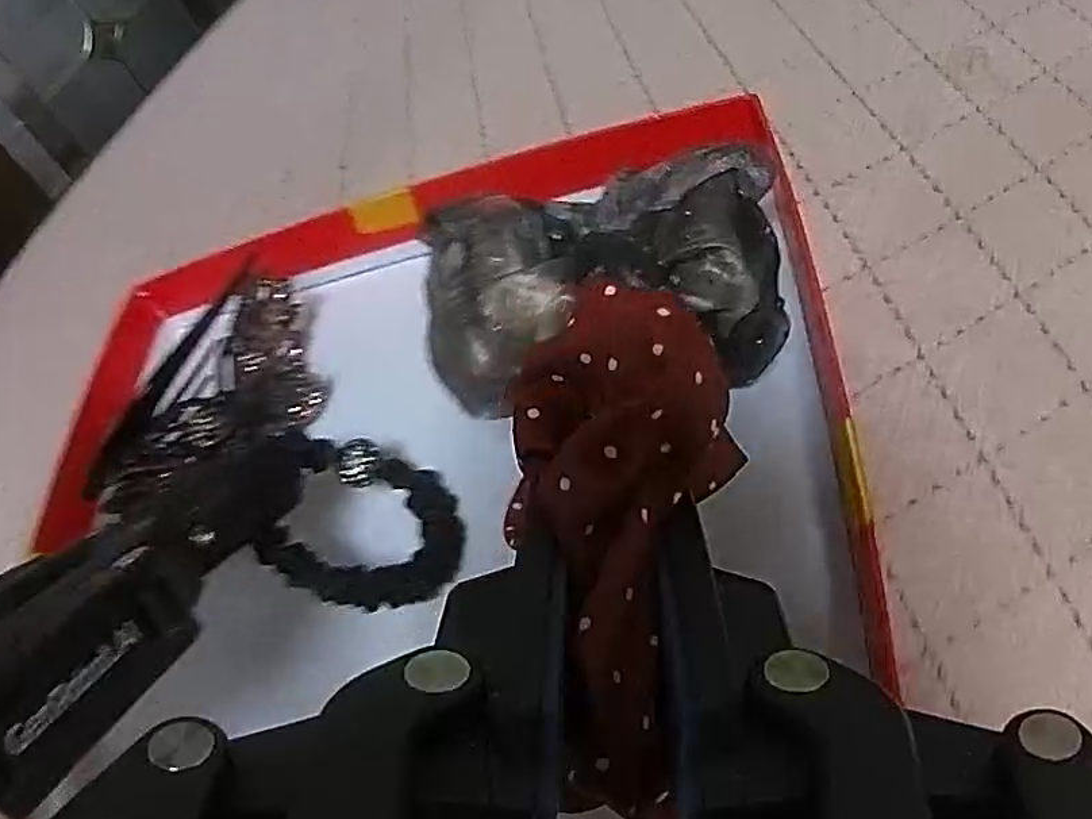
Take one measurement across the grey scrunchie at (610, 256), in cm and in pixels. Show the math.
Physical span ≈ 8.7 cm
Opposite edges: (425, 306), (781, 258)
Apparent span = √((781 − 425)² + (306 − 258)²) = 359 px
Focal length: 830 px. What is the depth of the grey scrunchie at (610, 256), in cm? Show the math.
Depth = focal length × physical span ÷ apparent span = 830 × 8.7 ÷ 359 = 20.1 cm
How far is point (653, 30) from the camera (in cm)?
34.8
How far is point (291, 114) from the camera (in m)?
0.423
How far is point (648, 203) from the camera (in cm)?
20.6
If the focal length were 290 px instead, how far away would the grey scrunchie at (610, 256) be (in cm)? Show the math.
Depth = focal length × physical span ÷ apparent span = 290 × 8.7 ÷ 359 = 7.0 cm
